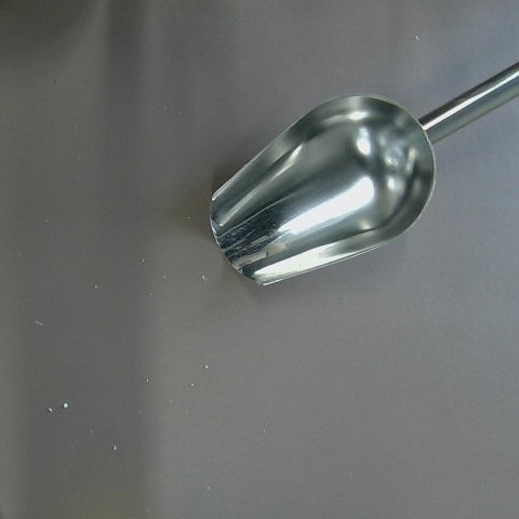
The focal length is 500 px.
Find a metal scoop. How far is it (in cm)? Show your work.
Position in the image: (330, 184)
Endpoints: (357, 96), (427, 201)
Size in pixels = √((427 - 357)² + (201 - 96)²) = 126 px
Real size ≈ 8.0 cm
Distance = focal length × real size / size in pixels = 500 × 8.0 / 126 = 31.7 cm
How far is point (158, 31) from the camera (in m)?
0.35
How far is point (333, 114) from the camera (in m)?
0.32
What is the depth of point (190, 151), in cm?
34.9
